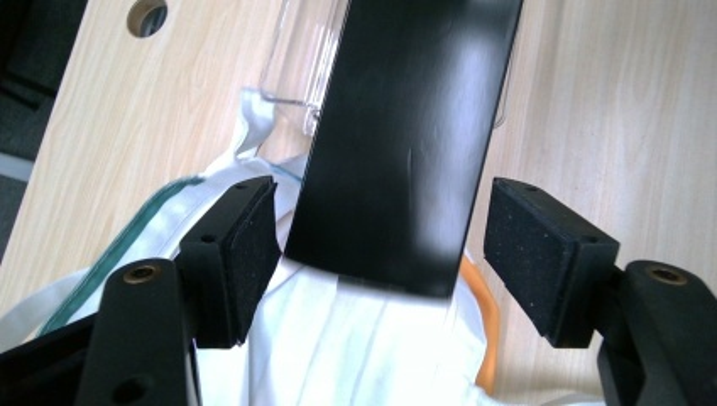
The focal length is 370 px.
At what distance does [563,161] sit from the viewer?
266 millimetres

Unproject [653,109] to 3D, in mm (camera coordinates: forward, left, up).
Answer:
(259, -212, 66)

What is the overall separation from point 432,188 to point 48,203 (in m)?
0.41

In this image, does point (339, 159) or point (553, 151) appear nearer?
point (339, 159)

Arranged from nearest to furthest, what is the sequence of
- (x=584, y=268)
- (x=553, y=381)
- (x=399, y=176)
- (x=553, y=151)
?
(x=584, y=268)
(x=399, y=176)
(x=553, y=381)
(x=553, y=151)

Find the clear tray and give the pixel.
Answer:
(291,68)

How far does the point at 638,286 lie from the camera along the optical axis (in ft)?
0.21

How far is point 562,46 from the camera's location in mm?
280

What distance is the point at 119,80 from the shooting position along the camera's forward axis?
0.37m

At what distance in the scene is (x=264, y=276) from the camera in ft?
0.31

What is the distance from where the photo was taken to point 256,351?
288 millimetres

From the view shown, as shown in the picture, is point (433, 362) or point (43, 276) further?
point (43, 276)

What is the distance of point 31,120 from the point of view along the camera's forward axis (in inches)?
47.40

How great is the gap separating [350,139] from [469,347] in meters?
0.17

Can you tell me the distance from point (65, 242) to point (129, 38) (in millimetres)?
218

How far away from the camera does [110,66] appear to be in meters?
0.38

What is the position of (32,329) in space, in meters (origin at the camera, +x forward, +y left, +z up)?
(0.257, 0.229, -0.090)

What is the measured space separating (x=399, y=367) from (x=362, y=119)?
19.0cm
